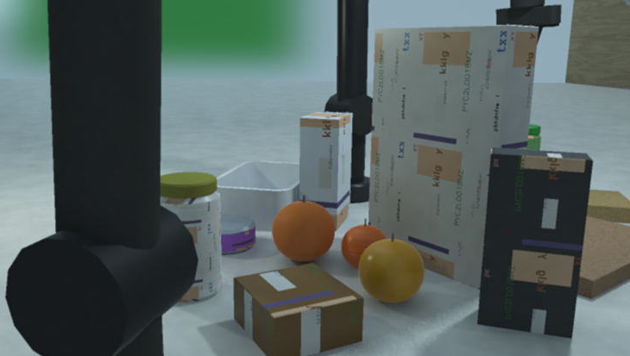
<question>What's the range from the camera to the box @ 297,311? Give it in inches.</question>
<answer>20</answer>
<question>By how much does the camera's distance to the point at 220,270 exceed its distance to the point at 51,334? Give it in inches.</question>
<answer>13</answer>
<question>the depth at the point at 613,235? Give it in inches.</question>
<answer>32</answer>
